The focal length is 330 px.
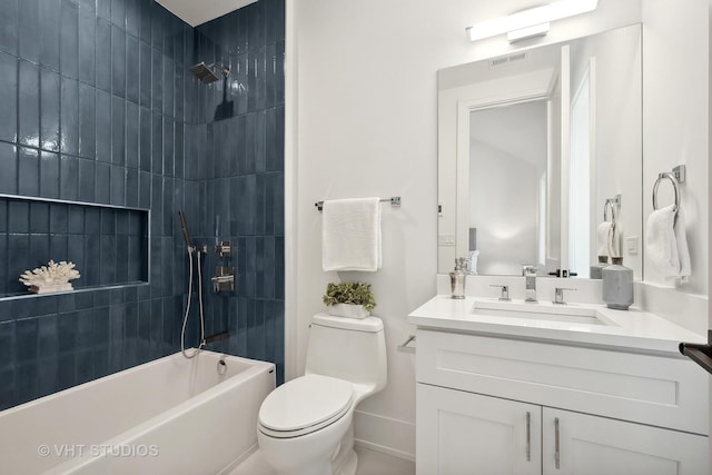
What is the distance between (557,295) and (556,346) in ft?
1.63

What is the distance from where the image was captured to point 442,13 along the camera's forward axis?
1.69 m

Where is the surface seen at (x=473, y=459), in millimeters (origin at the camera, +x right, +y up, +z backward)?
(404, -767, -1137)

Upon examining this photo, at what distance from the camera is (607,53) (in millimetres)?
1414

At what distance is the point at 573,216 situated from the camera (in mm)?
1479

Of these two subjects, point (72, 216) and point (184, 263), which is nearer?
point (72, 216)

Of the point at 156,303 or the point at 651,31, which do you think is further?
the point at 156,303

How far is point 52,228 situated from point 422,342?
1.86 m

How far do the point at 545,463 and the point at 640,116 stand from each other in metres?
1.39

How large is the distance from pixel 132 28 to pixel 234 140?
2.67 ft

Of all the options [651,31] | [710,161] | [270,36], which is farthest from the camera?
[270,36]

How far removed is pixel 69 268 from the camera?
1653mm

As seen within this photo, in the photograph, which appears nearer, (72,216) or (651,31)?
(651,31)

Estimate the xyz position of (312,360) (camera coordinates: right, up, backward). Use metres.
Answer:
(-0.24, -0.66, -1.77)

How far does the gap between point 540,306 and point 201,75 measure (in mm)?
2263

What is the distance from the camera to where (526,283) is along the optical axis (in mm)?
1505

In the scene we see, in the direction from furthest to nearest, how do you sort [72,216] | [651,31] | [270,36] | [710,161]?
[270,36] → [72,216] → [651,31] → [710,161]

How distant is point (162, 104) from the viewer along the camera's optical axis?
82.6 inches

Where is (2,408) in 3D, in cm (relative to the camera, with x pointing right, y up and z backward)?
(-151, -73, -141)

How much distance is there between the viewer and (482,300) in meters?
1.53

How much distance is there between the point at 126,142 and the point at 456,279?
77.8 inches

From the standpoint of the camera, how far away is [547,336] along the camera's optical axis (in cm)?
104

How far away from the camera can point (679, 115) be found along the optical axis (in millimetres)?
1119
